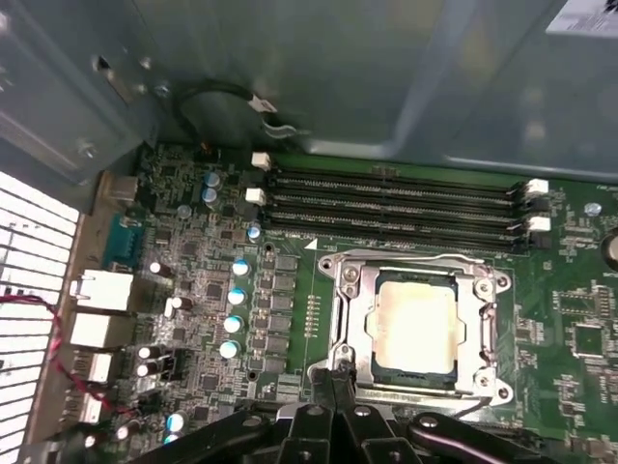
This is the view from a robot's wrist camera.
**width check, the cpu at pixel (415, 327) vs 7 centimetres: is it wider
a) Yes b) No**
b)

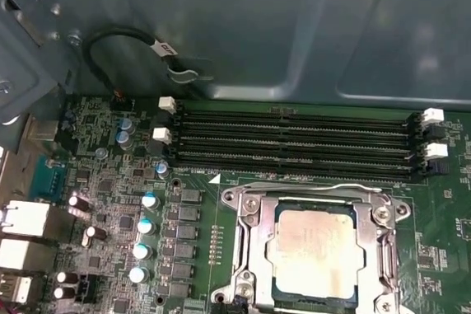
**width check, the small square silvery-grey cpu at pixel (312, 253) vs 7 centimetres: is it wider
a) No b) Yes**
a)

